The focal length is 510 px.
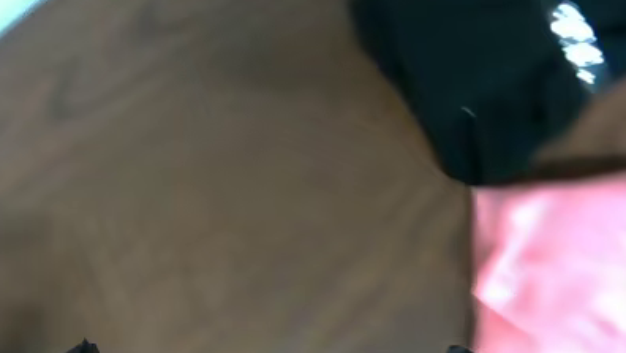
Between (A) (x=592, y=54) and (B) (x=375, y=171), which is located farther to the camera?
(B) (x=375, y=171)

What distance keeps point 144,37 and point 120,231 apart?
146 mm

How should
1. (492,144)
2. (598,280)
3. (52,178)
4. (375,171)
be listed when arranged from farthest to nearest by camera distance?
(52,178)
(375,171)
(492,144)
(598,280)

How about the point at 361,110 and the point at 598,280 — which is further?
the point at 361,110

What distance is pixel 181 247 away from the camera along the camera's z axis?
13.37 inches

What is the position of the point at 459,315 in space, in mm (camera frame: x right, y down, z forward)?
(85, 82, 304)

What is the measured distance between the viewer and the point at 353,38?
350 mm

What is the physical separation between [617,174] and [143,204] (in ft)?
0.971

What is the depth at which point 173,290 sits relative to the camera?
0.335 metres

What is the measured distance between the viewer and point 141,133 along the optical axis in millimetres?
362

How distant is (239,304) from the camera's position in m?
0.326

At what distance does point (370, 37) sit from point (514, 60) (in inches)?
3.27

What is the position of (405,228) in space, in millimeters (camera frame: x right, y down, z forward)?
(56, 32, 319)

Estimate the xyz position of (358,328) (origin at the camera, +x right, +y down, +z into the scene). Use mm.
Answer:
(27, 92, 311)

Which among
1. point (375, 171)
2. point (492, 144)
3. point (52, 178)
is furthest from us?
point (52, 178)

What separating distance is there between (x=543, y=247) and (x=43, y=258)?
32.6 cm

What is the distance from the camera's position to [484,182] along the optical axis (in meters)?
0.303

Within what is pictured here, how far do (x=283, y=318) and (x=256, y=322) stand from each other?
0.058ft

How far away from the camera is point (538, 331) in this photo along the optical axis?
0.878 ft

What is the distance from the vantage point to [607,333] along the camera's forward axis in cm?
26.0

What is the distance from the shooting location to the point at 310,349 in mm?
313

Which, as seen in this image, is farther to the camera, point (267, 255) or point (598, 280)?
point (267, 255)

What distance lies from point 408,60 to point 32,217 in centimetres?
28.6
